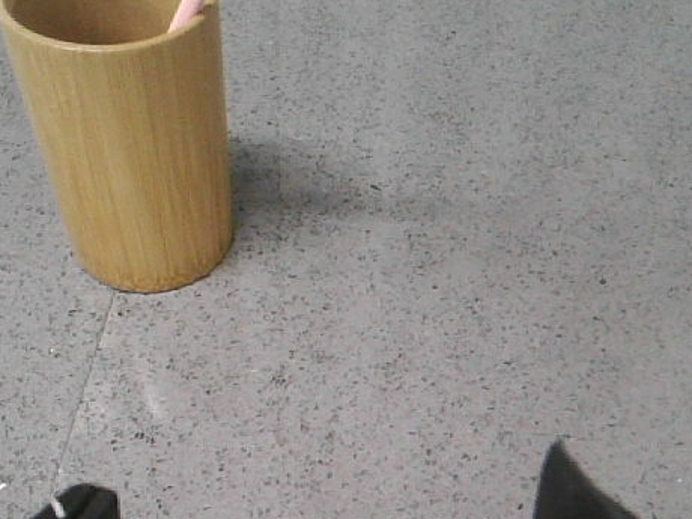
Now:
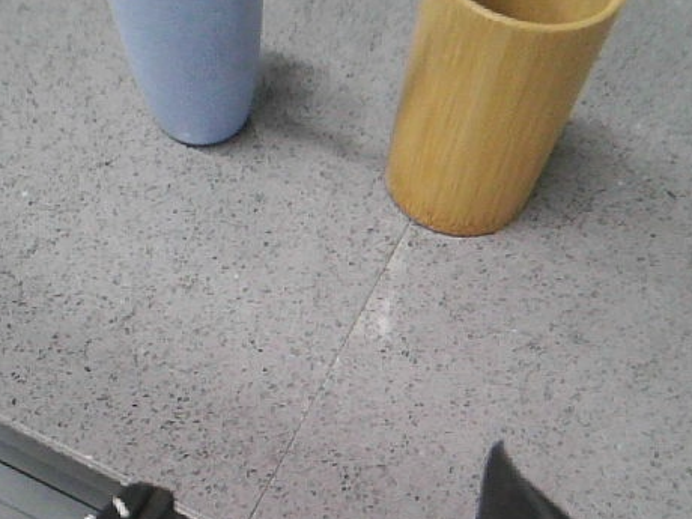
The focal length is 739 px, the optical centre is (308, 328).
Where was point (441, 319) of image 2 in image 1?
[173, 384]
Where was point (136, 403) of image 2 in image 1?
out of view
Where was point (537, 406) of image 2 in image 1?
[297, 443]
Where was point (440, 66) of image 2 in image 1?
[54, 115]
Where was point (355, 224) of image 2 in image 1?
[53, 311]
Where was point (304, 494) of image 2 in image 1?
out of view
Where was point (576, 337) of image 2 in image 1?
[319, 356]
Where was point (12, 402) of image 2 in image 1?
out of view
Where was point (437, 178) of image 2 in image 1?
[116, 235]
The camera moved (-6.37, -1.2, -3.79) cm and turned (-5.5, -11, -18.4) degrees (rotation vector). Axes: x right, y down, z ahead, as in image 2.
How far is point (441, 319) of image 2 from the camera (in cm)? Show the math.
Match in image 1: (173, 384)
Lens distortion: small
Corrected for the turn = (173, 384) rotated by (5.5, 11, 18.4) degrees = (315, 291)
Disparity in x = 315 − 441 = -126 px
Pixels from centre = 315 − 308 = 7 px
Depth = (focal length × move right − pixels from centre × move ahead) / disparity = (739 × (-6.37) − 7 × (-3.79)) / (-126) = (-4707.43 − (-26.53)) / (-126) = -4680.9 / (-126) = 37.1 cm
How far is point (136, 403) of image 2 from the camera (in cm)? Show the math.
Match in image 1: out of view, so can't triangulate
Depth ≈ 34.2 cm
